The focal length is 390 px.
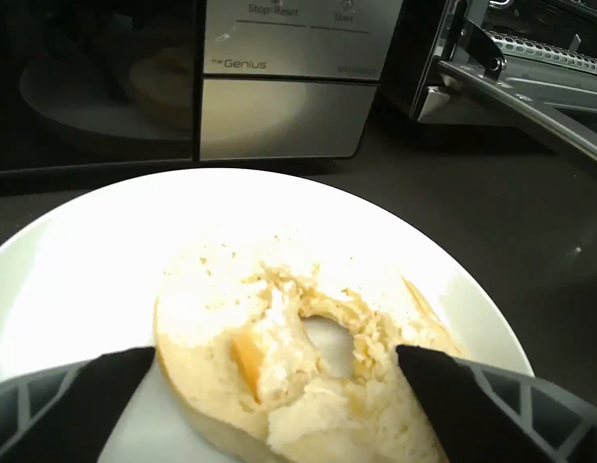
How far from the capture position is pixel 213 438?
97mm

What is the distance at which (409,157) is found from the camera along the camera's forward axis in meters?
0.257

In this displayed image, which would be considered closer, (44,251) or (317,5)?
(44,251)

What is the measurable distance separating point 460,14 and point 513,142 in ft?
0.499

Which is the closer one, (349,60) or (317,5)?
(317,5)

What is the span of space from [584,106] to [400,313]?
233 mm

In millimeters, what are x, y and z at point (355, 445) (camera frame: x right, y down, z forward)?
(14, 52, 90)

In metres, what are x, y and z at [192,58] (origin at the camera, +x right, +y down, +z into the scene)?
(-0.042, -0.069, 0.151)

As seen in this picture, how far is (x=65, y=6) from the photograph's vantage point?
12.2 centimetres

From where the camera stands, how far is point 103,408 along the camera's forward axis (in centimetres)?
8.6

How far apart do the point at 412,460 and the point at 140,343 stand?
0.087 meters

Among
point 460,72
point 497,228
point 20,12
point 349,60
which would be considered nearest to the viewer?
point 20,12

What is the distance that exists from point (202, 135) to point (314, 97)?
0.055 m

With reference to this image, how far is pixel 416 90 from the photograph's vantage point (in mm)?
223

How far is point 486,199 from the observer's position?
0.782ft

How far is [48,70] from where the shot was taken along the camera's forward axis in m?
0.134

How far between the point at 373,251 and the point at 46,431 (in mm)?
118

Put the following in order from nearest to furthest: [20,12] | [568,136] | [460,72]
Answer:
1. [20,12]
2. [568,136]
3. [460,72]

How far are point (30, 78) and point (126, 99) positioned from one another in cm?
3.7

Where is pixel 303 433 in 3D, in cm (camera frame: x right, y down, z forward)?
(0.2, 4.8, 8.9)

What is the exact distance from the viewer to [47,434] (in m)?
0.066

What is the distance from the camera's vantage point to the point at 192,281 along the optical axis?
121 mm

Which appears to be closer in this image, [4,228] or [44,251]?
[44,251]
